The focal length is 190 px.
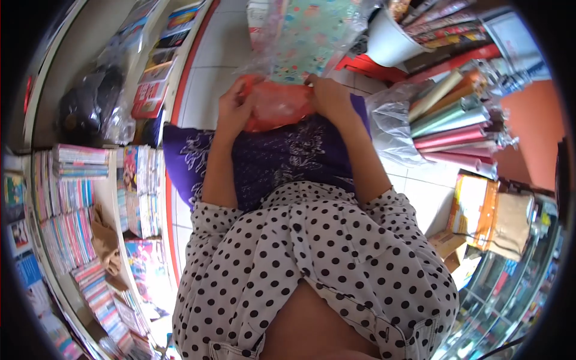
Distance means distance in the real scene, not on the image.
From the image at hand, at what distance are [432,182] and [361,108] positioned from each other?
33.79 inches

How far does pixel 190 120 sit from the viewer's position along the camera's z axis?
2.366 ft

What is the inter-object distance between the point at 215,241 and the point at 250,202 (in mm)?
160

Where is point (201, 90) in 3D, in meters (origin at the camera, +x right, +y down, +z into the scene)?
(-0.390, -0.422, 0.696)

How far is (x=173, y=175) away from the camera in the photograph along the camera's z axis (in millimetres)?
349

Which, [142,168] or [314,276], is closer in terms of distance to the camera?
[314,276]

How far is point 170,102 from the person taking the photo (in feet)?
1.893

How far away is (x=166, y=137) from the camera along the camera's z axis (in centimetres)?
32.7

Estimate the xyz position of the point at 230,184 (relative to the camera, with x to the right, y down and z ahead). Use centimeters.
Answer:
(-11.7, 0.2, 36.6)

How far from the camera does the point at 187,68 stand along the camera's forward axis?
631 mm

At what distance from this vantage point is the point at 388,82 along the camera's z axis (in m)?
0.836

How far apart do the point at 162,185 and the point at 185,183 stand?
400 millimetres

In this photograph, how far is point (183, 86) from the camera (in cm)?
66.6

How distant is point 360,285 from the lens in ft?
0.550

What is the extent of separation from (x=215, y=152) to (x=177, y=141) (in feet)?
0.317

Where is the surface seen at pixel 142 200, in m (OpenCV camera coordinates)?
(-0.542, 0.064, 0.535)

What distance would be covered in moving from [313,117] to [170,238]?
80.7 centimetres

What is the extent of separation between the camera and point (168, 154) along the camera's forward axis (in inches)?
12.93

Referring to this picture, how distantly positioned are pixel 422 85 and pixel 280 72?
0.572 meters
